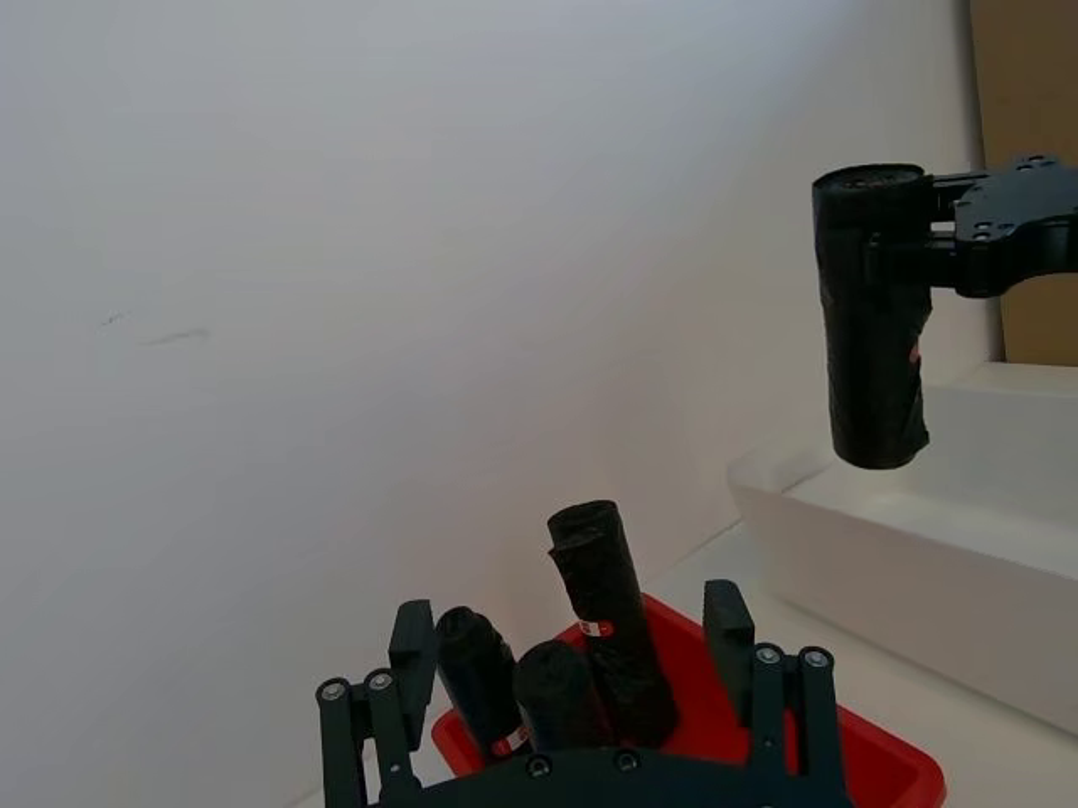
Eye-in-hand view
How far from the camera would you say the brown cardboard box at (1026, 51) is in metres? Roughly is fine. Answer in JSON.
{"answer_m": 0.69}
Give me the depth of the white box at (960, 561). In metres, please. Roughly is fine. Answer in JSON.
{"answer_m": 0.36}
